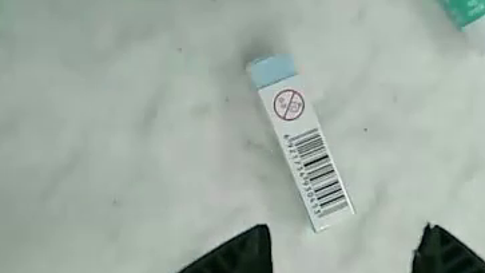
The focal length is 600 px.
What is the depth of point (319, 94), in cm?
21.0
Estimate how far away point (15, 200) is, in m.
0.198
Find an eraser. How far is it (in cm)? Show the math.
Location: (302, 145)
Edges: (266, 56), (334, 221)
Apparent span = sqrt((334 - 266)**2 + (221 - 56)**2) = 178 px
Real span ~ 5.9 cm
Depth = focal length * real span / apparent span = 600 * 5.9 / 178 = 19.9 cm
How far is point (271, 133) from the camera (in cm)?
21.0
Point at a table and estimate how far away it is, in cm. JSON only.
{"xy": [67, 107], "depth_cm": 19.9}
